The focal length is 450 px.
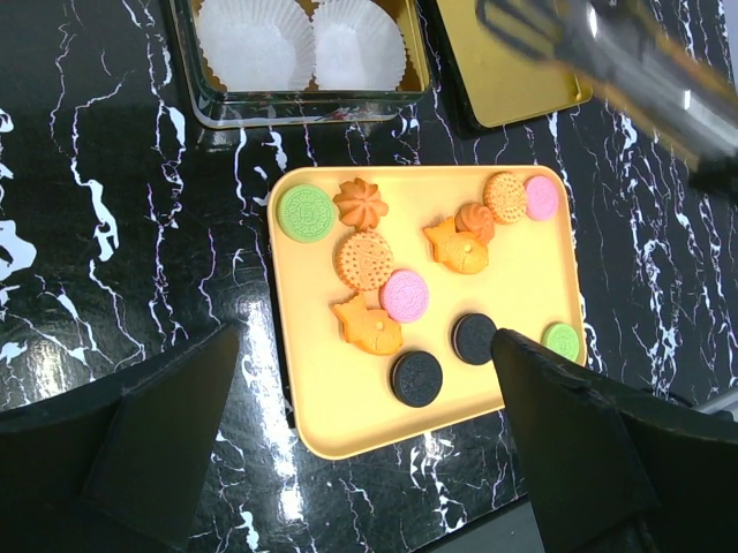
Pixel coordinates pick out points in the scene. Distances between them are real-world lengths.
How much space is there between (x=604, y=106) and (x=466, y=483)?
0.437 meters

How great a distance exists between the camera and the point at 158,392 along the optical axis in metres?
0.093

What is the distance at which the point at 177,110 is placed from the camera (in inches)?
12.26

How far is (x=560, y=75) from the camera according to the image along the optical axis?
0.480m

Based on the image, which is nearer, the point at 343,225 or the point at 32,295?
the point at 32,295

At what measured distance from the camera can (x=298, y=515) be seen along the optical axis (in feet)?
1.095

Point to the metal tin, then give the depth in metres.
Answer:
(299, 108), 0.315 metres

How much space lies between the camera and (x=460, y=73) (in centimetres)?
40.2

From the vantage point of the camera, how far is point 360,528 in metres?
0.355

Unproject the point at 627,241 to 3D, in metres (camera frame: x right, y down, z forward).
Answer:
(0.298, -0.046, 0.516)

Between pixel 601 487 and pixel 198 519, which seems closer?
pixel 601 487

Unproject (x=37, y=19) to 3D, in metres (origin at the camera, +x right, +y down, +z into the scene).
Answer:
(-0.208, -0.164, 0.278)

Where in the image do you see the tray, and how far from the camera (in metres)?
(334,402), 0.347 metres

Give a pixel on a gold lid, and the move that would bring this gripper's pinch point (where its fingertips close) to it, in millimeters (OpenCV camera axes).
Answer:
[507,68], offset (140, -232, 299)

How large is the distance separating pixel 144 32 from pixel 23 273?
0.178 metres

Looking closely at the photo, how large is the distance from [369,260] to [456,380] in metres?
0.136

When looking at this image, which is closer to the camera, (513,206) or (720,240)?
(513,206)

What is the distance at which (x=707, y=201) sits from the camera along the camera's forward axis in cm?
59.2

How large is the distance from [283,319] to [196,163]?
0.415 feet

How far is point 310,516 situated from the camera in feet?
1.108
